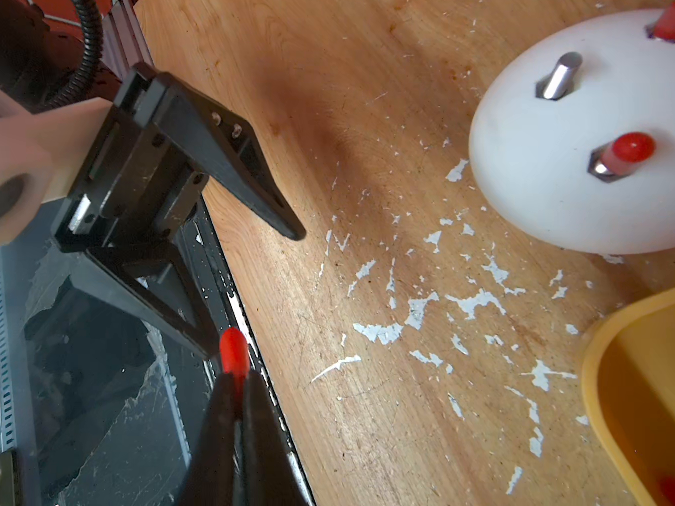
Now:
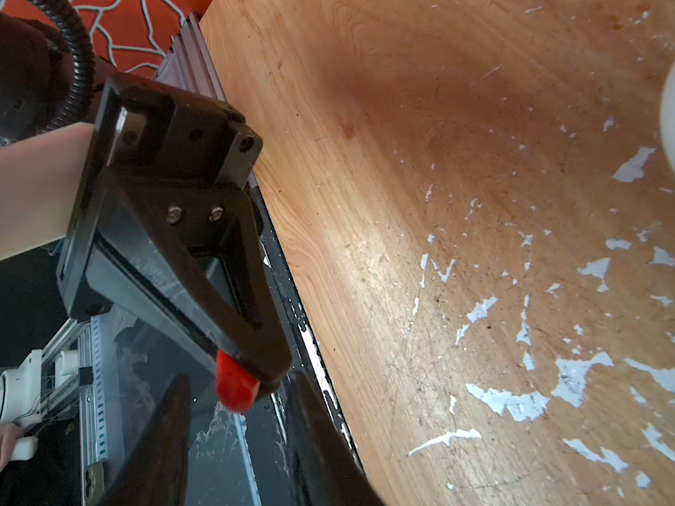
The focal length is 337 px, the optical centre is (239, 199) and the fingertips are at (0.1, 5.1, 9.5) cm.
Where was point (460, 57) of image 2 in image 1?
[360, 82]
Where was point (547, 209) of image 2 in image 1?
[409, 198]
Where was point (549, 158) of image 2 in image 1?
[412, 163]
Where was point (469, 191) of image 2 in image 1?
[361, 183]
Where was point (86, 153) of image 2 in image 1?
[100, 126]
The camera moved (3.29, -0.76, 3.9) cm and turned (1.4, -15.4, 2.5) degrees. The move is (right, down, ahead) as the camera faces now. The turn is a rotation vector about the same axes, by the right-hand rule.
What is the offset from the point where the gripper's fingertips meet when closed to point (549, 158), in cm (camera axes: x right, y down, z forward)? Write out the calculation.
Same point in image 1: (412, 163)
Lens distortion: small
Without the rotation = (412, 163) rotated by (-1.4, 15.4, -2.5) degrees = (546, 154)
Disparity in y = 154 - 158 = -4 px, too small to triangulate
Depth by eye ≈ 20.2 cm
Right of the camera ≈ 18.7 cm
Down from the camera ≈ -2.3 cm
Offset = (right, down, depth) - fingertips = (18.7, -2.3, 20.2) - (0.1, 5.1, 9.5) = (18.6, -7.4, 10.7) cm
Would closing now pinch that exact spot? no
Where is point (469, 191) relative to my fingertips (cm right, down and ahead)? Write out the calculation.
Same point in image 1: (361, 183)
Lens distortion: small, but non-square pixels can throw off triangulation
Depth by eye ≈ 23.1 cm
Right of the camera = (x - centre x) * depth / focal length = (469 - 239) * 23.1 / 337 = 15.8 cm
Down from the camera = (y - centre y) * depth / focal length = (191 - 199) * 23.1 / 337 = -0.5 cm
Offset = (right, down, depth) - fingertips = (15.8, -0.5, 23.1) - (0.1, 5.1, 9.5) = (15.7, -5.6, 13.6) cm
Would closing now pinch that exact spot? no
